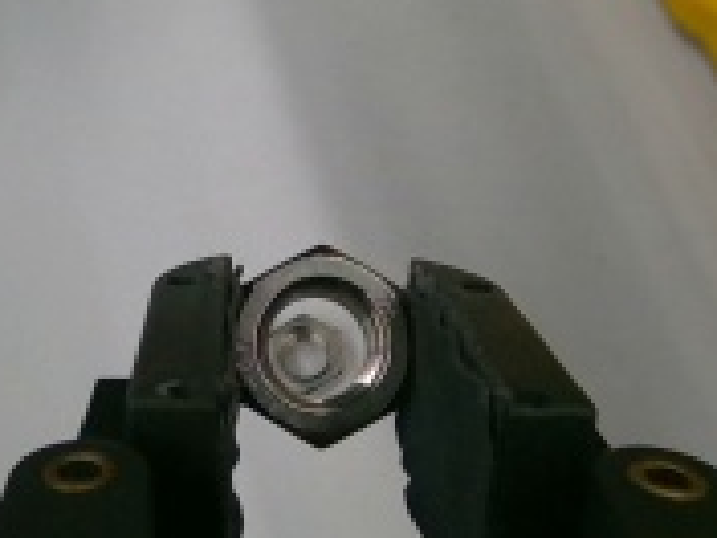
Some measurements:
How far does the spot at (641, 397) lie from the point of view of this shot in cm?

~26.0 centimeters.

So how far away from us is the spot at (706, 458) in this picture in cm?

~25.6 centimeters.

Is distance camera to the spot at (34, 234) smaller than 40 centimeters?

Yes.

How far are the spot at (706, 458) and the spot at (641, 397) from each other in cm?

~2.3 centimeters.

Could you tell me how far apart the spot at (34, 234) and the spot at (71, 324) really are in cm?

~3.3 centimeters.

